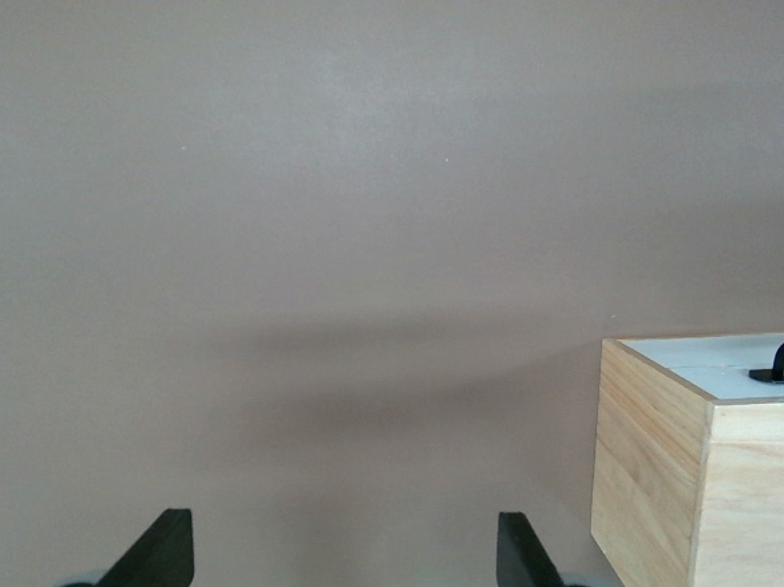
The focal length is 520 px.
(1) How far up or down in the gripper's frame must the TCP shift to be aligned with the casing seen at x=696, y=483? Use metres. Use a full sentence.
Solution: The up/down offset of the casing seen at x=696, y=483 from the tool axis, in the end effector's frame, is 0.089 m down.
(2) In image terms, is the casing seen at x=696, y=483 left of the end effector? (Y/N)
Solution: N
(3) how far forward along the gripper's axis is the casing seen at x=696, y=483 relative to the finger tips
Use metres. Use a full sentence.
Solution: Depth-wise, along the approach, the casing seen at x=696, y=483 lies in front of the fingers by 0.251 m.
